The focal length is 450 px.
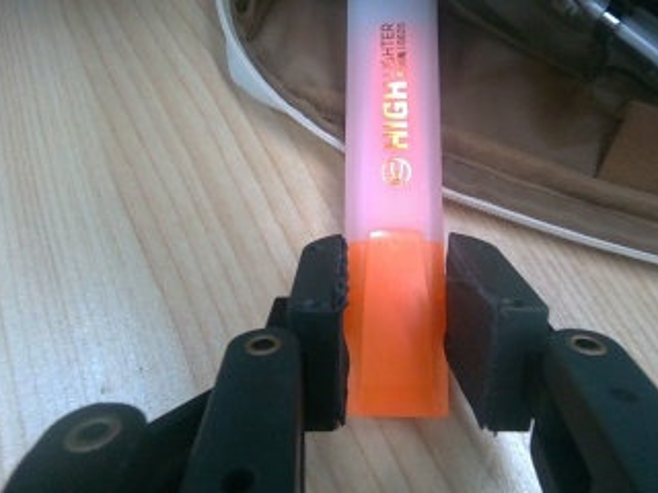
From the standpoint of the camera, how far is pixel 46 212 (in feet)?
0.461

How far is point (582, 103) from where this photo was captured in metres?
0.128

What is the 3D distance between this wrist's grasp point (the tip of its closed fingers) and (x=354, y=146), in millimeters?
33

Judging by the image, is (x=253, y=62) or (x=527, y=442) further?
(x=253, y=62)

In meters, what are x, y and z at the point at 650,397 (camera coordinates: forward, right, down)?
(0.054, 0.041, 0.019)

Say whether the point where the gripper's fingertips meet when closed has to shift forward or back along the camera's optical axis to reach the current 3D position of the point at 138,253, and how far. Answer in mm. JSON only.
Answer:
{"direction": "forward", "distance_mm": 20}

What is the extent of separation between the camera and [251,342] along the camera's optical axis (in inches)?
2.69

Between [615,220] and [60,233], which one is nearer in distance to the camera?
[615,220]

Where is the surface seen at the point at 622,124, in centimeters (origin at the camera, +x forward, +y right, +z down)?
(11.8, 8.1, -3.4)

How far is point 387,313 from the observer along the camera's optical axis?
0.084 m

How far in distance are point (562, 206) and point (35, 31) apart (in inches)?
7.59

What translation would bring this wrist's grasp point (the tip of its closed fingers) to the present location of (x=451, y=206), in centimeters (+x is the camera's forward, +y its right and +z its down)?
(1.5, 1.9, -1.8)

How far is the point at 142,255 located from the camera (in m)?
0.131

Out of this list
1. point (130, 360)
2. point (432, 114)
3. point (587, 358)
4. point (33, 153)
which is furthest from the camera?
point (33, 153)

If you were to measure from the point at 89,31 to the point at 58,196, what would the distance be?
0.228ft

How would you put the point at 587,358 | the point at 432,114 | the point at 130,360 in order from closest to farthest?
the point at 587,358
the point at 432,114
the point at 130,360

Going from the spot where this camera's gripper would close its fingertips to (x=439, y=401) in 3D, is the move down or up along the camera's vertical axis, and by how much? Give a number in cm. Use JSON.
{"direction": "down", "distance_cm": 2.3}

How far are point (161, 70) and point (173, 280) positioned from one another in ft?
0.257

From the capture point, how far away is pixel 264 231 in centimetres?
13.0

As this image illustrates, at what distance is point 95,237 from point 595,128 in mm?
149

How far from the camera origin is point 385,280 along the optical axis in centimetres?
8.5

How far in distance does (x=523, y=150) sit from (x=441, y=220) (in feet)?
0.165

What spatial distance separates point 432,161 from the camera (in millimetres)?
96

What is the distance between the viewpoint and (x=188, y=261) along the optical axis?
5.07 inches

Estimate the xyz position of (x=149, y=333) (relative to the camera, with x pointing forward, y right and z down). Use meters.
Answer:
(0.122, -0.048, 0.023)

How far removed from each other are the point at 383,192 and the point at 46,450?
0.228ft

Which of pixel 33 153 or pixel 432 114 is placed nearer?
pixel 432 114
